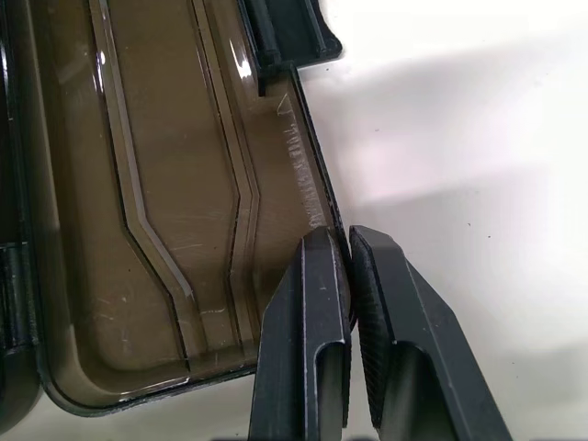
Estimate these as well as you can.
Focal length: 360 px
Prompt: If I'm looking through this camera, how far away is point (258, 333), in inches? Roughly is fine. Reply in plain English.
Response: The estimated depth of point (258, 333) from the camera is 4 inches.

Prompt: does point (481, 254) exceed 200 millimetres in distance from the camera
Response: no

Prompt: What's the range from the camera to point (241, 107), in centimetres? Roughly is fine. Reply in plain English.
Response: The distance between the lens and point (241, 107) is 11 centimetres.

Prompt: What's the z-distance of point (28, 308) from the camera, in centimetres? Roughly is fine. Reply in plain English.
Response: From the lens, point (28, 308) is about 9 centimetres away.

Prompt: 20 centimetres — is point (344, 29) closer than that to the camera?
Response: yes

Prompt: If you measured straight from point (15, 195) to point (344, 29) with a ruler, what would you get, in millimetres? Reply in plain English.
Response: Point (344, 29) lies at a distance from point (15, 195) of about 114 millimetres.

